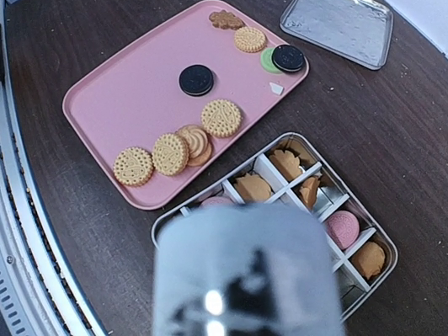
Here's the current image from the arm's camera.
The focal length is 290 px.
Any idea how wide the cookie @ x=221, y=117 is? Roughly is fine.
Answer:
5 centimeters.
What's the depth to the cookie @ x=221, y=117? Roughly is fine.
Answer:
34 centimeters.
